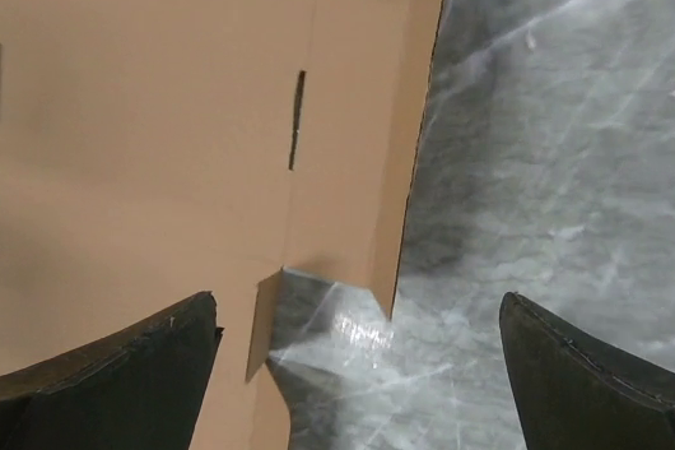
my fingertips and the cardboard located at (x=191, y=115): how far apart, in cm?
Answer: 23.8
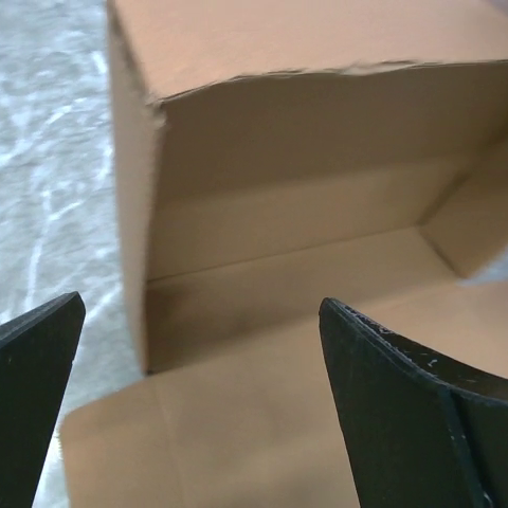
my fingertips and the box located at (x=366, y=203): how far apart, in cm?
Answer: 17.3
